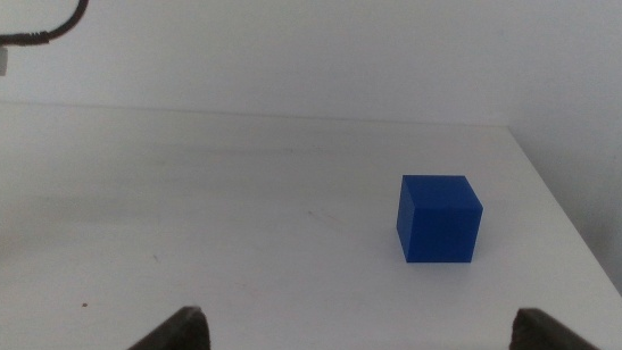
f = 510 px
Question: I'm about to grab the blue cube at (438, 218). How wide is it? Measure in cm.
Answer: About 6.5 centimeters

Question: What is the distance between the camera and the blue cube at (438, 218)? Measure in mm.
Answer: About 382 millimeters

